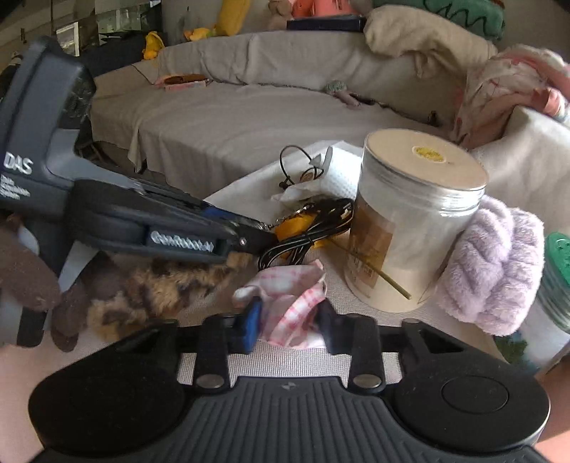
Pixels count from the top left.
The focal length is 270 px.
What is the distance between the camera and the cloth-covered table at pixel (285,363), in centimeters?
14.7 centimeters or so.
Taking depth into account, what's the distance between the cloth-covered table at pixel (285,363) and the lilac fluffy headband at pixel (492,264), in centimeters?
Around 12.7 centimeters.
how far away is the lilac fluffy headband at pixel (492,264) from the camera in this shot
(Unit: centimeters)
That's 9.9 centimeters.
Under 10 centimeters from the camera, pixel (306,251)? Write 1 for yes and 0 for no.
0
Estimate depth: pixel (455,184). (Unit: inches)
That's 4.1 inches.
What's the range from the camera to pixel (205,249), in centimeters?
Somewhere near 12.4 centimeters.
